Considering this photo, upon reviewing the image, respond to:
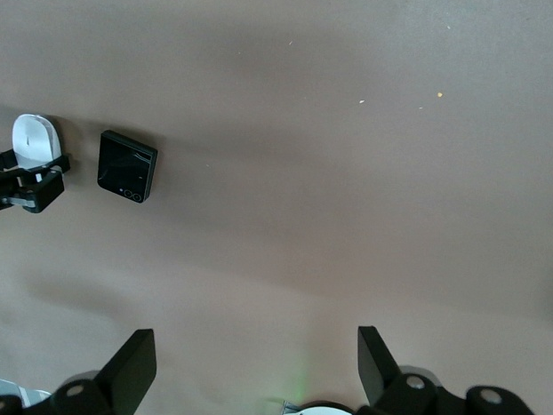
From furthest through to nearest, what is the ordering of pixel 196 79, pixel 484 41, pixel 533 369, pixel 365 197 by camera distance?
pixel 533 369, pixel 365 197, pixel 196 79, pixel 484 41

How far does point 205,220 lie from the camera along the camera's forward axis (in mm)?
492

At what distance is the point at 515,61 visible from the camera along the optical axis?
0.334m

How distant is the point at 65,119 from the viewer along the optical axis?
45.6cm

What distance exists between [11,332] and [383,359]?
87.1 centimetres

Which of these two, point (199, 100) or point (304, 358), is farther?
point (304, 358)

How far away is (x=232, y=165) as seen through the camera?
0.444m

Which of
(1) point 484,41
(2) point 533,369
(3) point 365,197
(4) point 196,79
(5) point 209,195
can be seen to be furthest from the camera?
(2) point 533,369

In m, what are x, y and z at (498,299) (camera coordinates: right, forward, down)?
(0.304, 0.465, 0.126)

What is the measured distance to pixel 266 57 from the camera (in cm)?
37.4

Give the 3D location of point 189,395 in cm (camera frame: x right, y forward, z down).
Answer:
(-18.0, 70.9, 38.9)

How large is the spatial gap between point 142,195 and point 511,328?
0.553 m

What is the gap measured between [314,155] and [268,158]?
0.058 m

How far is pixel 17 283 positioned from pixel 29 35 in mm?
456

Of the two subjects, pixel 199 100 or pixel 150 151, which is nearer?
pixel 199 100

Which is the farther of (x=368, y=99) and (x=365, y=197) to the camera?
(x=365, y=197)

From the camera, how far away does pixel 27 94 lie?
449 millimetres

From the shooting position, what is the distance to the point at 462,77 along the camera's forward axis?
34.9 cm

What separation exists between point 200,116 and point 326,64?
0.531ft

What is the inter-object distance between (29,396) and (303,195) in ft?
2.907

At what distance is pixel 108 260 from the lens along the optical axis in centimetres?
56.7

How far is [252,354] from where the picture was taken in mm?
611

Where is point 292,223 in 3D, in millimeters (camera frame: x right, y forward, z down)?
(21, 468, 22)
